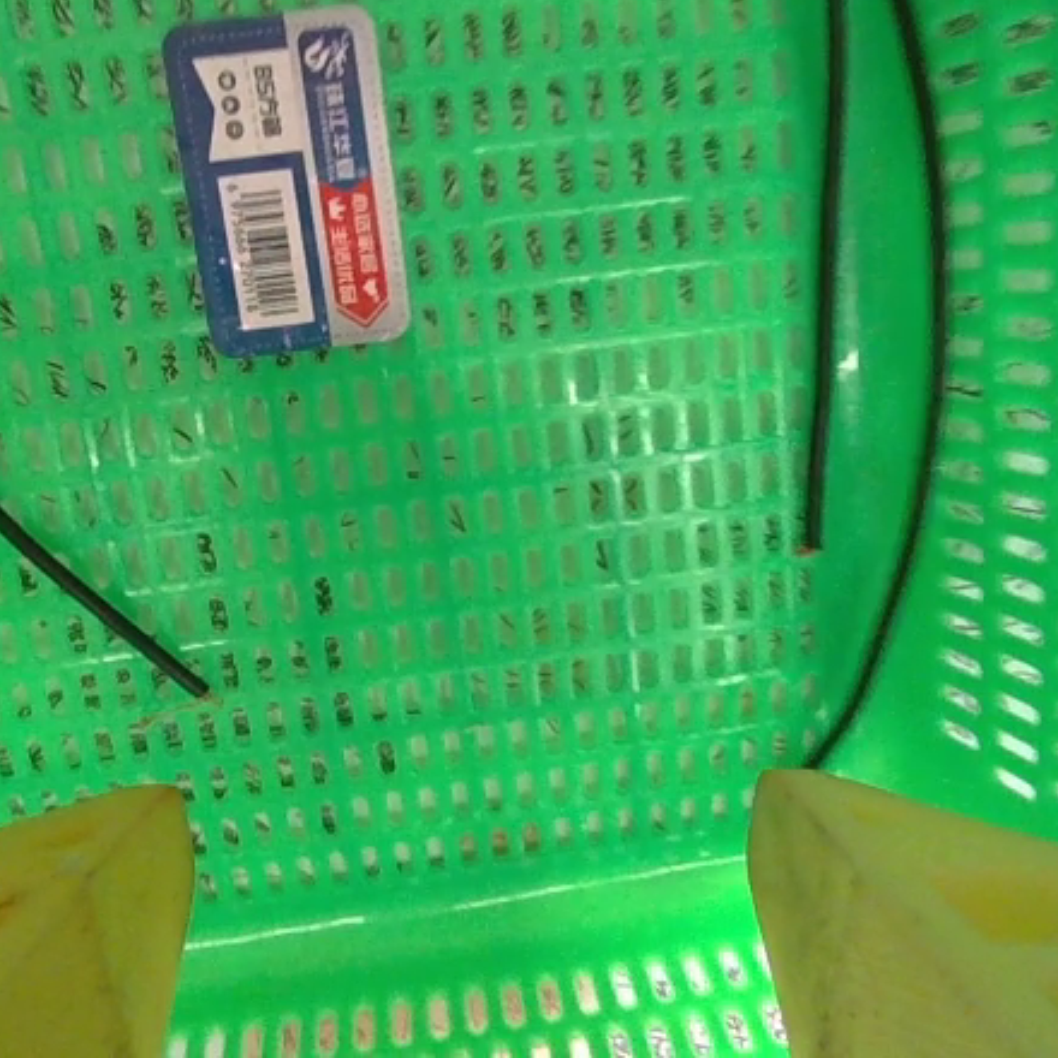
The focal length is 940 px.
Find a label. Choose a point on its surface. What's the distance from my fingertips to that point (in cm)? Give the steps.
Where the fingertips would meet: pixel (471, 825), depth ≈ 9.4 cm
Label: pixel (277, 94), depth ≈ 15.4 cm
Forward = object depth - fingertip depth = 15.4 - 9.4 = 6.0 cm
Right of the fingertips ≈ -3.1 cm
Down from the fingertips ≈ -9.8 cm
Total distance = √(forward² + right² + down²) = √(6.0² + (-3.1)² + (-9.8)²) = 11.9 cm
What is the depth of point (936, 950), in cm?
6.0
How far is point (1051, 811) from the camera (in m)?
0.157
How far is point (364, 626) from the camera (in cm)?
17.8
